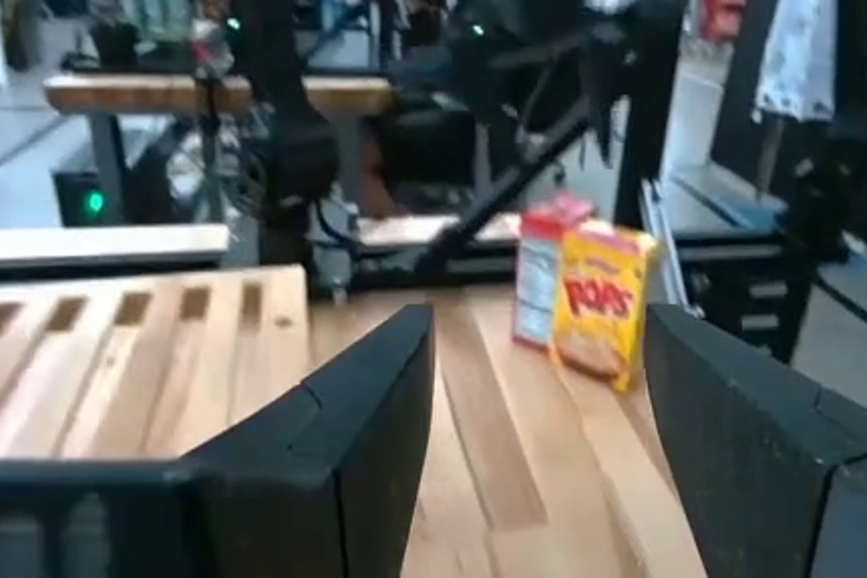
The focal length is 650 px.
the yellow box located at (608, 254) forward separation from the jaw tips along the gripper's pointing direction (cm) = 37.3
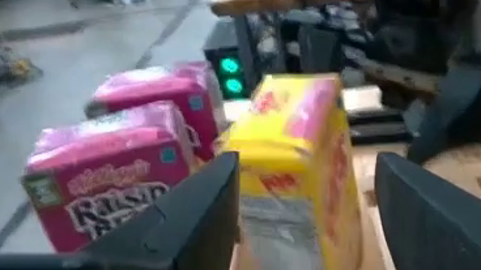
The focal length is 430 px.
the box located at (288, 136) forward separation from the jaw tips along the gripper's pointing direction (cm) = 5.4
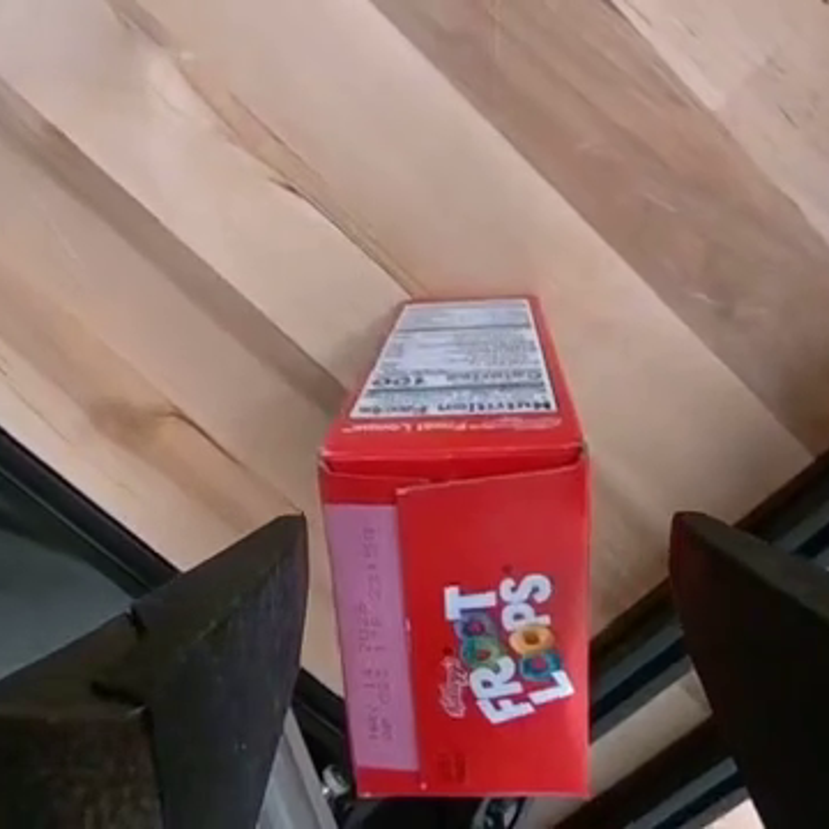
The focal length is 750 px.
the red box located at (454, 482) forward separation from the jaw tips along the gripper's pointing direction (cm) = 1.4
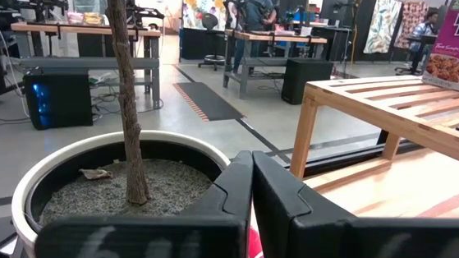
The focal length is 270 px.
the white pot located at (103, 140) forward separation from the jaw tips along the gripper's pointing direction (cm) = 17.7
